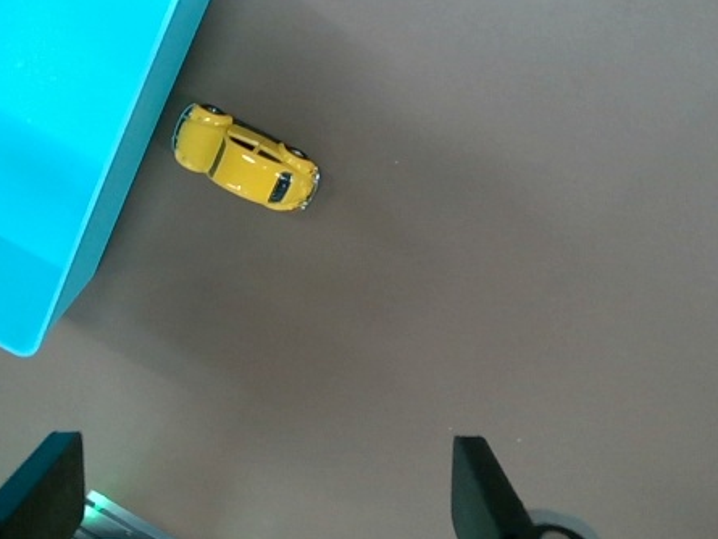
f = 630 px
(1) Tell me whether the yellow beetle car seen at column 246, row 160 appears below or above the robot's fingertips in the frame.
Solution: The yellow beetle car seen at column 246, row 160 appears above the robot's fingertips in the frame.
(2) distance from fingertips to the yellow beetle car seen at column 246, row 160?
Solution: Measured at the fingertips, my distance to the yellow beetle car seen at column 246, row 160 is 0.296 m.
